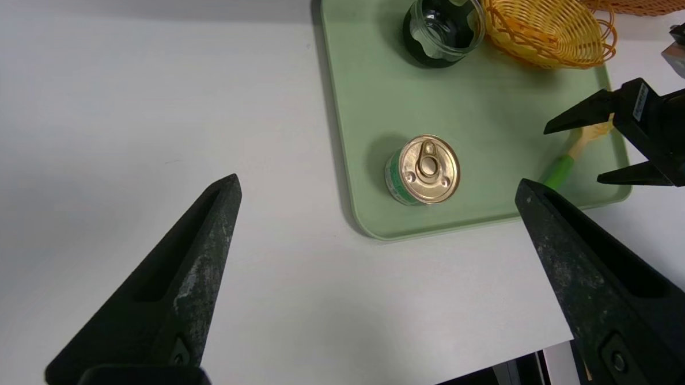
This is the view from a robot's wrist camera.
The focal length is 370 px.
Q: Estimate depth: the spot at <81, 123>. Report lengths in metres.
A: 0.297 m.
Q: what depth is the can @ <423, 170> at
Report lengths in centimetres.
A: 34.0 cm.
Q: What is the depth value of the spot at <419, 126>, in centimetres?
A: 38.8 cm.
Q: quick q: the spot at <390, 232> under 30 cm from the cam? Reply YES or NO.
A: NO.
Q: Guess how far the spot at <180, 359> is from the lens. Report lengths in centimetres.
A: 7.6 cm.
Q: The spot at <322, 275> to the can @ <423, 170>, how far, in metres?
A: 0.132 m.
